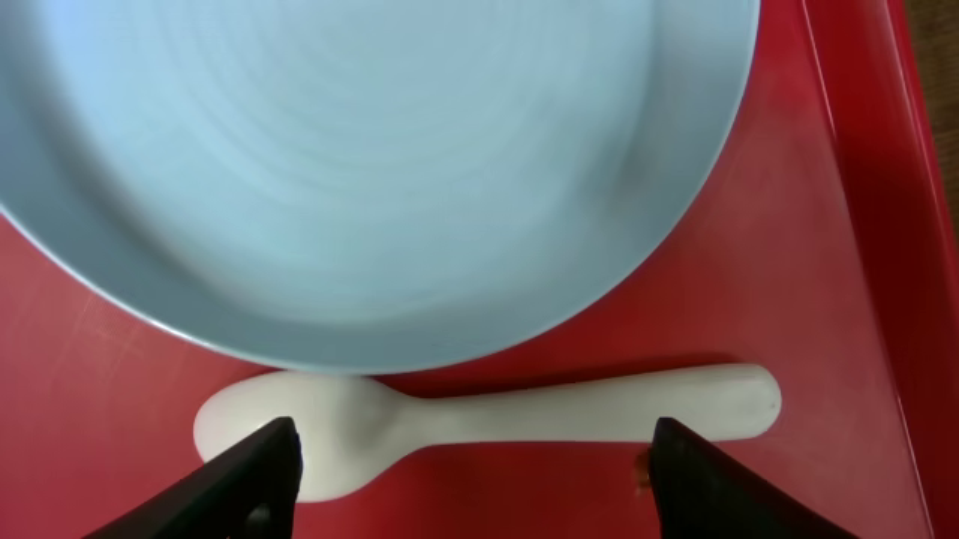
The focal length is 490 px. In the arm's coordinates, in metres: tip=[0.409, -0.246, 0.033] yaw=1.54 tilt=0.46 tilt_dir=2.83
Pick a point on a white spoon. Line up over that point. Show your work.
White spoon: at (364, 425)
Where the gripper would land: (457, 392)
Offset right in the image ~ -0.024 m
Offset up in the image ~ -0.006 m
Image right, in the arm's axes = (cos(yaw), sin(yaw)) = (cos(1.54), sin(1.54)) = (0.031, 1.000)
Image up, in the arm's axes = (-sin(yaw), cos(yaw)) = (-1.000, 0.031)
Move = offset right * image right + offset up * image up = -0.024 * (0.031, 1.000) + (-0.006) * (-1.000, 0.031) = (0.005, -0.024) m
Goal = tip + move = (0.409, -0.246) + (0.005, -0.024) = (0.414, -0.270) m
Length of the move = sqrt(0.005**2 + (-0.024)**2) = 0.025 m
Lined up to begin with (within 0.02 m)? 0.025 >= 0.02, so no
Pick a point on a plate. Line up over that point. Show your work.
Plate: at (354, 181)
Where the gripper would land: (457, 392)
Offset right in the image ~ -0.027 m
Offset up in the image ~ 0.056 m
Image right, in the arm's axes = (cos(yaw), sin(yaw)) = (cos(1.54), sin(1.54)) = (0.031, 1.000)
Image up, in the arm's axes = (-sin(yaw), cos(yaw)) = (-1.000, 0.031)
Move = offset right * image right + offset up * image up = -0.027 * (0.031, 1.000) + 0.056 * (-1.000, 0.031) = (-0.057, -0.025) m
Goal = tip + move = (0.409, -0.246) + (-0.057, -0.025) = (0.352, -0.271) m
Length of the move = sqrt((-0.057)**2 + (-0.025)**2) = 0.062 m
Lined up to begin with (within 0.02 m)? 0.062 >= 0.02, so no
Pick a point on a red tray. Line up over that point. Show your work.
Red tray: at (797, 282)
Where the gripper would land: (457, 392)
Offset right in the image ~ 0.104 m
Offset up in the image ~ 0.031 m
Image right, in the arm's axes = (cos(yaw), sin(yaw)) = (cos(1.54), sin(1.54)) = (0.031, 1.000)
Image up, in the arm's axes = (-sin(yaw), cos(yaw)) = (-1.000, 0.031)
Move = offset right * image right + offset up * image up = 0.104 * (0.031, 1.000) + 0.031 * (-1.000, 0.031) = (-0.028, 0.105) m
Goal = tip + move = (0.409, -0.246) + (-0.028, 0.105) = (0.381, -0.141) m
Length of the move = sqrt((-0.028)**2 + 0.105**2) = 0.109 m
Lined up to begin with (within 0.02 m)? 0.109 >= 0.02, so no
